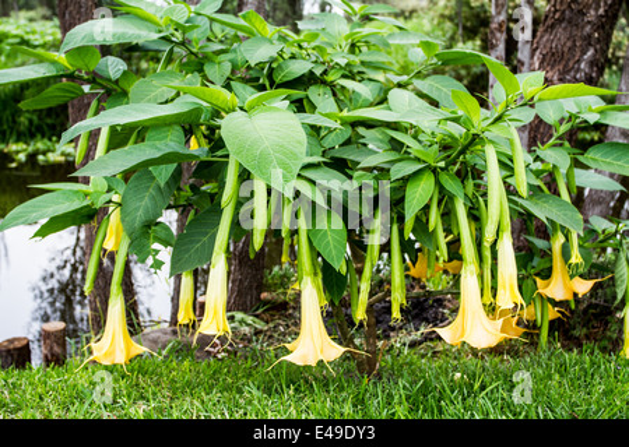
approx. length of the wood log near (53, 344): 16 cm
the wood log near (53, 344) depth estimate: 330 cm
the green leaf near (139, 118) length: 28 cm
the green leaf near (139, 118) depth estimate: 165 cm
